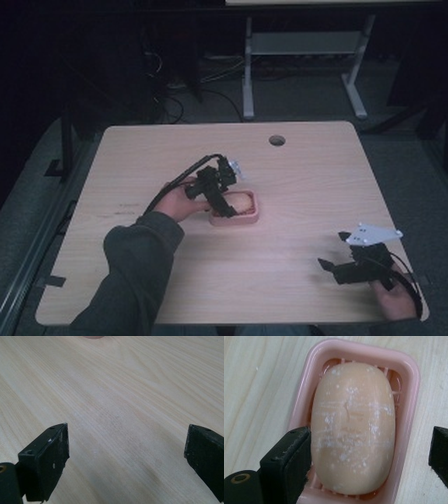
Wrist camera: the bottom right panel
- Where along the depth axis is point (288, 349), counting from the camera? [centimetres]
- 17.9 centimetres
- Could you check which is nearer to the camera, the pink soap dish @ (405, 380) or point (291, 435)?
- point (291, 435)
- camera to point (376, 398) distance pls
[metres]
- 0.118 metres
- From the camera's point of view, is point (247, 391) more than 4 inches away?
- yes
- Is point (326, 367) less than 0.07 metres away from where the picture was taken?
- no
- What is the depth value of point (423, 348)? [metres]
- 0.162 metres
